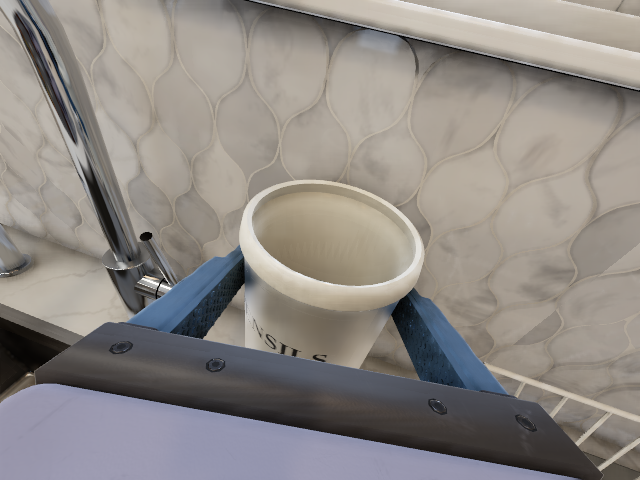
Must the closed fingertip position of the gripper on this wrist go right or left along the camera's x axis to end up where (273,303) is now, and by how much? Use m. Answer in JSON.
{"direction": "left", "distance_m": 0.025}

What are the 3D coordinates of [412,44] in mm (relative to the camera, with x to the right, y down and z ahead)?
(60, -127, 167)

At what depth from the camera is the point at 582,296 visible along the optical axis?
0.775ft

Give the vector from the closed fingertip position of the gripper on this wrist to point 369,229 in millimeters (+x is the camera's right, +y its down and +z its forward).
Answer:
(37, -31, -7)

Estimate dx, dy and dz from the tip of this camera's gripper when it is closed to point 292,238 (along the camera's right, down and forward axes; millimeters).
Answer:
(-24, -24, 8)

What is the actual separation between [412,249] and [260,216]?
0.326ft

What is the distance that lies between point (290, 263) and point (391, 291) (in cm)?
12.9

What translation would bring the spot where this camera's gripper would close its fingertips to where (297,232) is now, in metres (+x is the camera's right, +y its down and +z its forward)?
(-0.020, -0.029, 0.007)

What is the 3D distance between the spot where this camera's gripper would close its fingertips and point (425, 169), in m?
0.12

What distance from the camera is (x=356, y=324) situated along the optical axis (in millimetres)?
133

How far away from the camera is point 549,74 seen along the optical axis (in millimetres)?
158

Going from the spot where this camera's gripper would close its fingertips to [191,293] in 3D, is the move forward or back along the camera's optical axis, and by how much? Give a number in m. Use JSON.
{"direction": "back", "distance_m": 0.094}

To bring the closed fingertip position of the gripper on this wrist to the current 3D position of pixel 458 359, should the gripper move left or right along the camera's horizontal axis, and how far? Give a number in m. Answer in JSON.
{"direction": "right", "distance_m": 0.056}

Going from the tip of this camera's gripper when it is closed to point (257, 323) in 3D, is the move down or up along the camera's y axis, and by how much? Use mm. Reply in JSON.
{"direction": "down", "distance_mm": 28}

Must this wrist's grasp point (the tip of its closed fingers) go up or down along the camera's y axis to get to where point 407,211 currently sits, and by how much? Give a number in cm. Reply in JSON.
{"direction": "up", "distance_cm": 4.9}

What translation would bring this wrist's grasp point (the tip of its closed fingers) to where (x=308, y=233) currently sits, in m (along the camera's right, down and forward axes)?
(-0.011, -0.029, 0.011)

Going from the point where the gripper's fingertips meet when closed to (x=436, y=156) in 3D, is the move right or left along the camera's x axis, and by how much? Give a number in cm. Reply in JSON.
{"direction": "right", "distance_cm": 9.0}

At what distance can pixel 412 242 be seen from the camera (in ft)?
0.53

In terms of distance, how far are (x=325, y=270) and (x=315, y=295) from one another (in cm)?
13.3

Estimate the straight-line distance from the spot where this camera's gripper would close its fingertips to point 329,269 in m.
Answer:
0.04
